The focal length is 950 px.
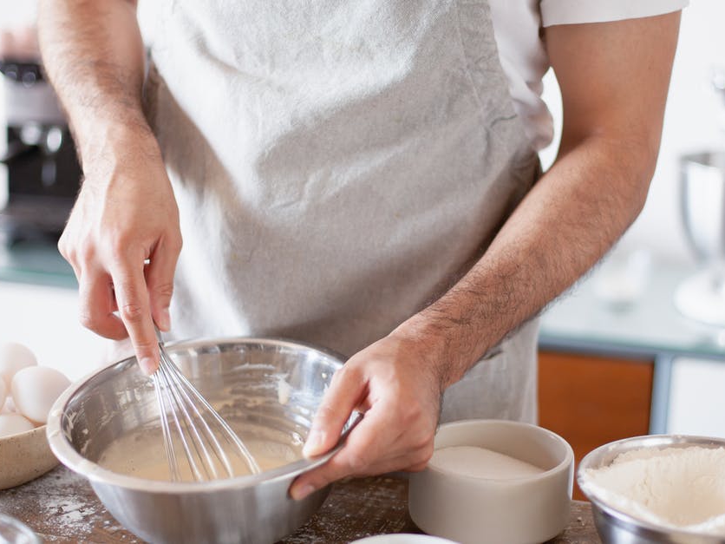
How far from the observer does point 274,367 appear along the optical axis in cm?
84

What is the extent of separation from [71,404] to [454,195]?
0.38 meters

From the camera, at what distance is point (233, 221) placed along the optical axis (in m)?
0.90

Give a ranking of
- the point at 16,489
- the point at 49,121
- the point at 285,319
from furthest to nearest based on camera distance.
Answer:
1. the point at 49,121
2. the point at 285,319
3. the point at 16,489

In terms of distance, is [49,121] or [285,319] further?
[49,121]

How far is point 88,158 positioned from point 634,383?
1.00 metres

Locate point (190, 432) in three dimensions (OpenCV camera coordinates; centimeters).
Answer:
(-15, 14, 83)

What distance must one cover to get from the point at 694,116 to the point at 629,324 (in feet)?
1.64

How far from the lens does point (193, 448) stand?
81cm

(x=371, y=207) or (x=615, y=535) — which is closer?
(x=615, y=535)

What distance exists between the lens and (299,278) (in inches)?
35.4

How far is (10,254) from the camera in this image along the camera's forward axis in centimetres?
190

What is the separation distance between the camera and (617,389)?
5.07ft

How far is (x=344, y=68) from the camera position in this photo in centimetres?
86

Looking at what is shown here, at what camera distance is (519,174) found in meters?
0.92

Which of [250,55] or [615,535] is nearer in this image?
[615,535]

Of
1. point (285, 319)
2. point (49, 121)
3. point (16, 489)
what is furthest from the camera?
point (49, 121)

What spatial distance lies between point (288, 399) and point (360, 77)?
291 mm

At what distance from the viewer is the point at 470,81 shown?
2.81 feet

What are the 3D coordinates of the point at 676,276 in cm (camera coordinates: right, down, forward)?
(61, 1, 183)

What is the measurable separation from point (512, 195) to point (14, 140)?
4.40 ft

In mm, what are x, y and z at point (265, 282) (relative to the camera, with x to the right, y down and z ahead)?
(-91, 10, 905)

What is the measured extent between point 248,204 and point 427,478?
335mm
